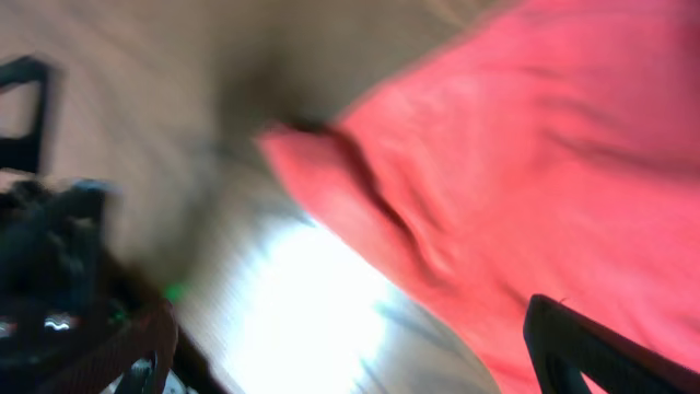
Is the cloth located at <501, 175> left or right of the gripper, and by how much? Answer in a sentence. -> That's 4.5 inches right.
How deep is the cloth located at <501, 175> relative to the fingertips, in the gripper's pointing direction? Tell me briefly. -> Something like 6.8 inches.
